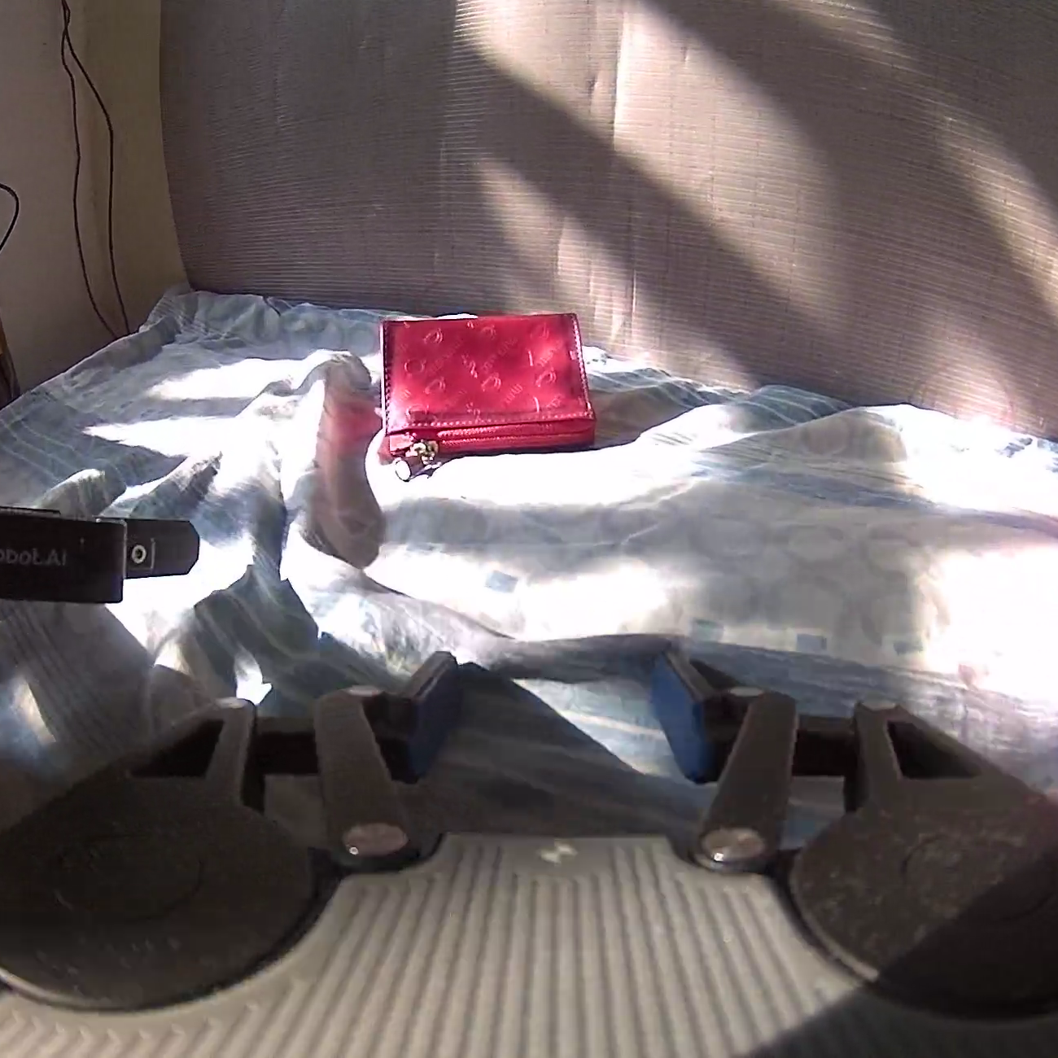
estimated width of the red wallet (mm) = 90
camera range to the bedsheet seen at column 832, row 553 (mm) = 197
